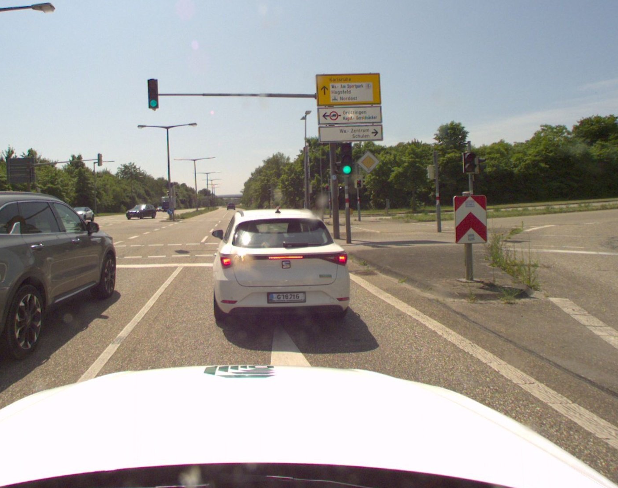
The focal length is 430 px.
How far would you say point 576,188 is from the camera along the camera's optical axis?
62367mm

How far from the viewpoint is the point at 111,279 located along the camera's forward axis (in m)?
6.98

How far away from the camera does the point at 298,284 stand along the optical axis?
4917 mm

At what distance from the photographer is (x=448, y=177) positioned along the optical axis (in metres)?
57.3

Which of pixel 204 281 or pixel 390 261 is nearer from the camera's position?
pixel 204 281

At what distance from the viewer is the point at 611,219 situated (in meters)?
26.1

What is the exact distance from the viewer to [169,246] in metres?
15.2

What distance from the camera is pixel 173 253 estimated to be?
13.1 m

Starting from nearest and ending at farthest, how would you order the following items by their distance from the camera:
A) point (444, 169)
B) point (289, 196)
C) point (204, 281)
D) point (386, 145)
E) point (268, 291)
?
point (268, 291)
point (204, 281)
point (444, 169)
point (289, 196)
point (386, 145)

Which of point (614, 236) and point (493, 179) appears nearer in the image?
point (614, 236)

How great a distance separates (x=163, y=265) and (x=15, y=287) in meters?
6.52

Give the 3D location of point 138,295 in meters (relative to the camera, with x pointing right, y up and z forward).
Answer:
(-2.91, -0.88, 6.95)

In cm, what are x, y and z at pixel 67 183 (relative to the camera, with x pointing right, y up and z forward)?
(-3904, 943, 6265)

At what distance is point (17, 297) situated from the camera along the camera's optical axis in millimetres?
3701

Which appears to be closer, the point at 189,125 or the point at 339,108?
the point at 339,108

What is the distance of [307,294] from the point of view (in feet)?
16.2

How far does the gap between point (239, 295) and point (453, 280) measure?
4146 millimetres

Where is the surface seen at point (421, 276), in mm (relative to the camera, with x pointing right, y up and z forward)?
(1914, -540, 8290)

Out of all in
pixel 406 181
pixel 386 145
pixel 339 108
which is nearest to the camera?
pixel 339 108

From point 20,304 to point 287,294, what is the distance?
2756mm

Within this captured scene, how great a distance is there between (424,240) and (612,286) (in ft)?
26.8

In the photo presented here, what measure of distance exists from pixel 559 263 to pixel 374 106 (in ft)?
30.8

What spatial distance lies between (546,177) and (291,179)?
33.7 m
